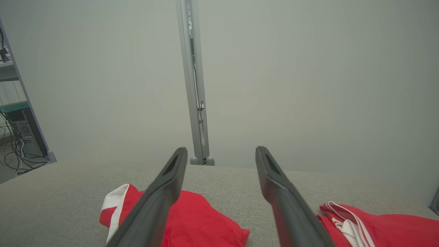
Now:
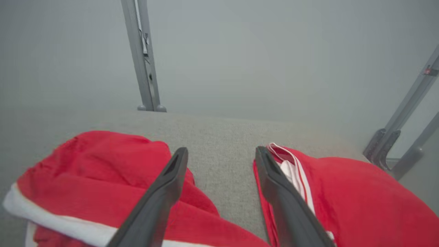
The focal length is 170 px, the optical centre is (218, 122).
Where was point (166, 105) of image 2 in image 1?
[214, 156]
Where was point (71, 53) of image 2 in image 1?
[142, 116]
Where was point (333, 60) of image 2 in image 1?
[377, 107]
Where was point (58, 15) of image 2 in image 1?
[136, 89]
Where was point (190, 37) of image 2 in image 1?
[236, 99]
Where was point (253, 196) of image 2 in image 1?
out of view
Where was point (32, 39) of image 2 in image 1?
[115, 107]
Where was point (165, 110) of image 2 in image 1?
[213, 161]
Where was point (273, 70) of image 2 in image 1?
[316, 121]
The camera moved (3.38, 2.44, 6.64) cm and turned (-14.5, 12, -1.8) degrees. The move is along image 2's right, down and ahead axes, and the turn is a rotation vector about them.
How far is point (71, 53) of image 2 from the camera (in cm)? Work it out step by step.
Match in image 1: (142, 116)
Lens distortion: too large to triangulate
Depth by eye ~ 59.9 cm
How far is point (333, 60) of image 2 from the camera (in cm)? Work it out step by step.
Match in image 1: (377, 107)
Lens distortion: too large to triangulate
Depth by eye ~ 57.0 cm
